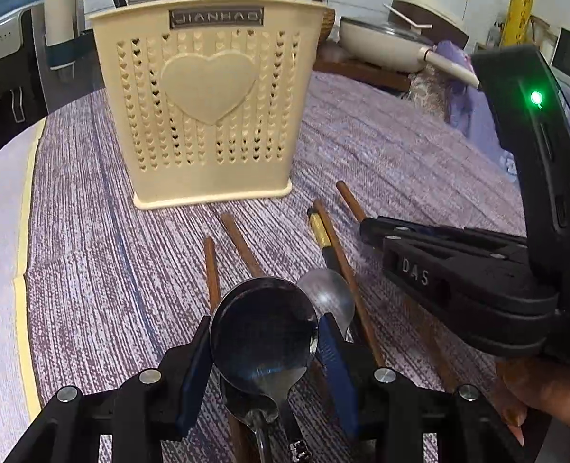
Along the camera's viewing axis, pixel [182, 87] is 0.153 m out.
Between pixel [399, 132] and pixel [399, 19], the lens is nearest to pixel [399, 132].
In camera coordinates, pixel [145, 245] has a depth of 0.189 m.
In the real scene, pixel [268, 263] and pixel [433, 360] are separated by 0.125 m, point to point.
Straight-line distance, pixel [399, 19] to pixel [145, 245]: 0.965 m.
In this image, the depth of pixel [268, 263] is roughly 0.191 m.
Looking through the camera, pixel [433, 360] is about 0.151 m away.
